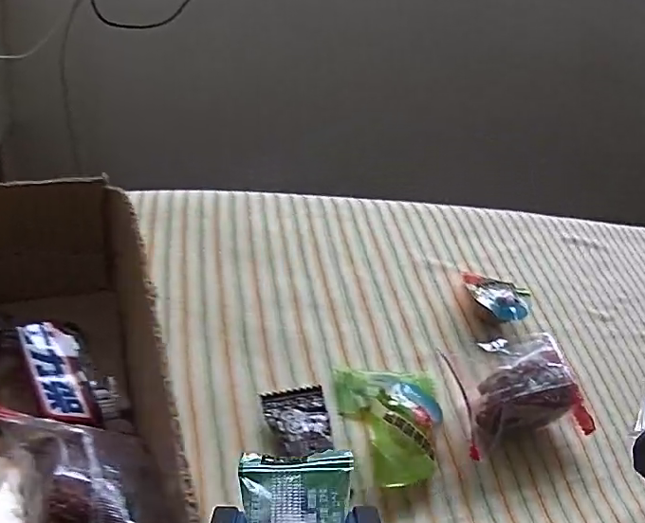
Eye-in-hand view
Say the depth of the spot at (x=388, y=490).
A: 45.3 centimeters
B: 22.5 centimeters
B
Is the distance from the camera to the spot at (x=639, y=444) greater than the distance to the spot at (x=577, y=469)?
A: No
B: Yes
A
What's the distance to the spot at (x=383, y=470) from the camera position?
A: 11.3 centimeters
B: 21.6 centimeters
B
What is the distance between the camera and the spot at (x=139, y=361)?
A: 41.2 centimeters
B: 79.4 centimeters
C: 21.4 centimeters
C
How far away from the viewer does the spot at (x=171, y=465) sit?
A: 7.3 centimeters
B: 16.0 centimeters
B
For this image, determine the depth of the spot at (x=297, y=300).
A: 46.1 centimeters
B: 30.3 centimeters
B
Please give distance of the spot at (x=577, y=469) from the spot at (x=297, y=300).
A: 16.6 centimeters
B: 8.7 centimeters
A
